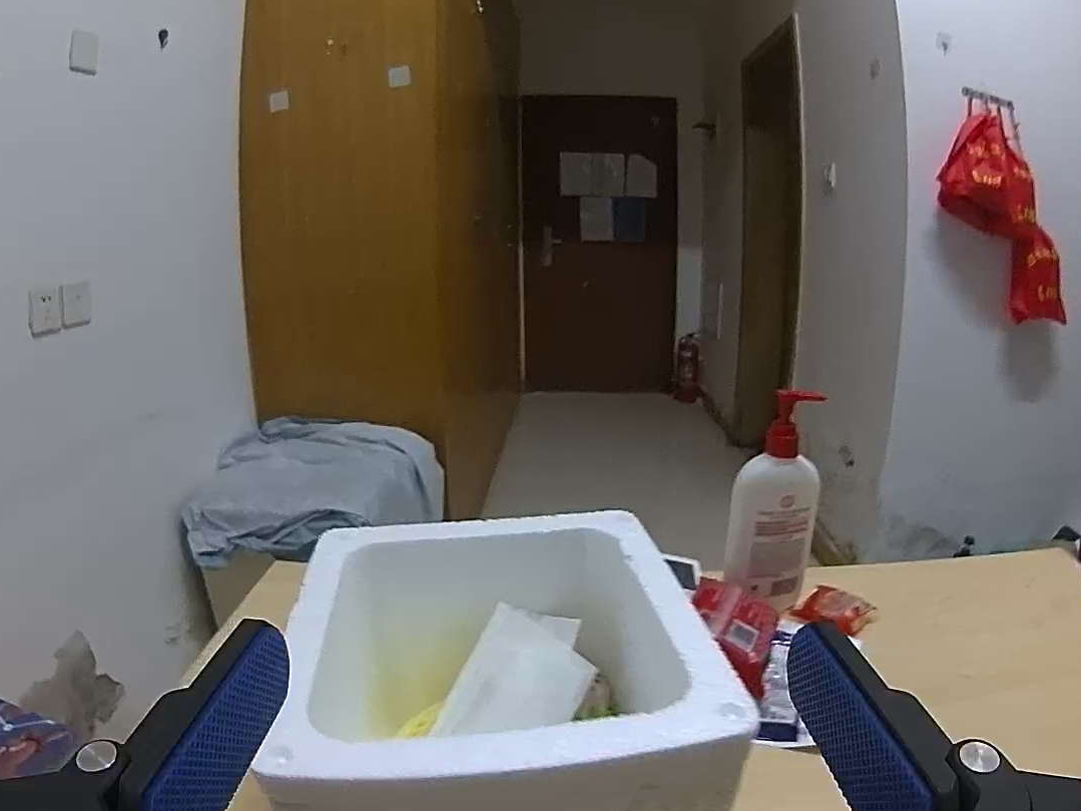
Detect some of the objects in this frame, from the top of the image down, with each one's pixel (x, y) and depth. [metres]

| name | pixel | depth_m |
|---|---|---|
| brown door | [772, 155] | 2.584 |
| brown door | [599, 173] | 3.828 |
| red plastic bag | [981, 185] | 1.190 |
| red plastic bag | [1035, 285] | 1.286 |
| red fire extinguisher | [686, 390] | 4.041 |
| grey cloth | [275, 489] | 1.406 |
| white pump bottle | [774, 500] | 0.473 |
| red snack packet | [850, 613] | 0.460 |
| red snack packet | [743, 625] | 0.424 |

